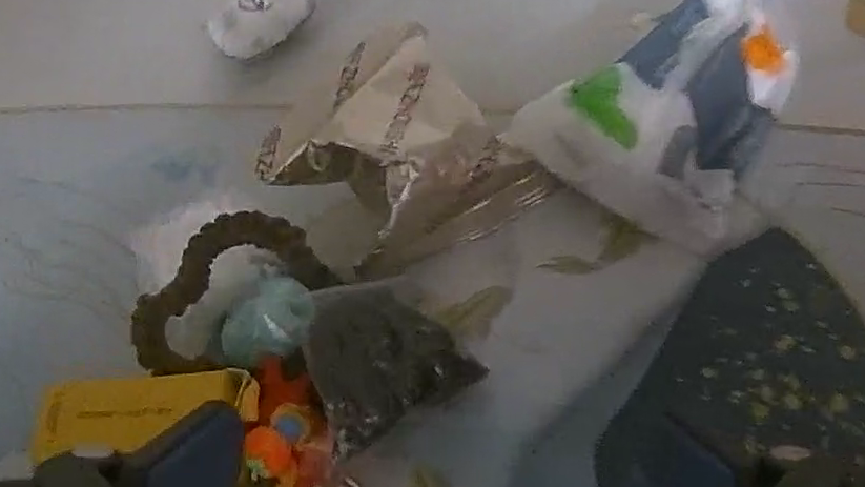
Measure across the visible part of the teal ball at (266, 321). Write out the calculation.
Physical span ≈ 3.3 cm
Opposite edges: (246, 368), (287, 277)
Span in the image = √((287 − 246)² + (368 − 277)²) = 100 px
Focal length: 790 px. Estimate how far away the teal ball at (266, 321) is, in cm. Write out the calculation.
Distance from the camera = focal length × physical span / span in the image = 790 × 3.3 / 100 = 26.1 cm
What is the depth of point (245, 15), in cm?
36.3
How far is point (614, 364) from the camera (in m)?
0.251
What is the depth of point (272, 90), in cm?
36.3
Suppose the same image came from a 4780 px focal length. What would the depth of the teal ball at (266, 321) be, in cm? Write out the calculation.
Distance from the camera = focal length × physical span / span in the image = 4780 × 3.3 / 100 = 157.7 cm
